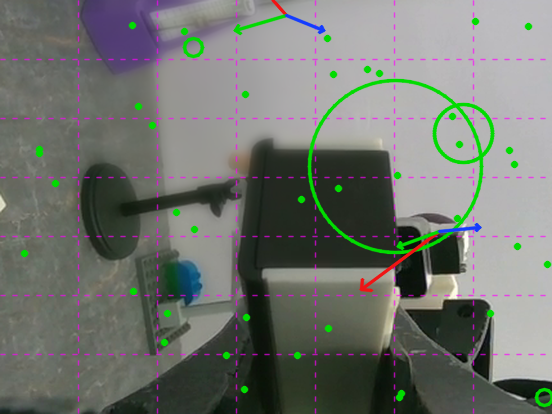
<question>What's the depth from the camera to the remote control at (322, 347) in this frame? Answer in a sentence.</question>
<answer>The camera is 9.3 cm from the remote control at (322, 347).</answer>
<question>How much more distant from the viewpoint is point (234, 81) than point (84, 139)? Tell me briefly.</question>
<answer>25.9 cm farther.</answer>
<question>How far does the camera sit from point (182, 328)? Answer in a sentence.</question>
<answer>Its depth is about 81.3 cm.</answer>
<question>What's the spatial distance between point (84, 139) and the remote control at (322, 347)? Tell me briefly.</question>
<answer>About 61.5 cm, straight-line.</answer>
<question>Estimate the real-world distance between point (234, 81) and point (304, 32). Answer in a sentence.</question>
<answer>They're about 13.7 cm apart.</answer>
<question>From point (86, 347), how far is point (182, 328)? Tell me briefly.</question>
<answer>About 23.0 cm.</answer>
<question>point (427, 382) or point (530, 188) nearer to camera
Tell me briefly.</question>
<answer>Going with point (427, 382).</answer>
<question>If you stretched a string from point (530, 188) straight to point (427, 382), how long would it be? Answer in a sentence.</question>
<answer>I'd say 82.1 cm.</answer>
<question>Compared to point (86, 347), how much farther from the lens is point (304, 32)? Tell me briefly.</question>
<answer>Roughly 31.2 cm farther from the camera.</answer>
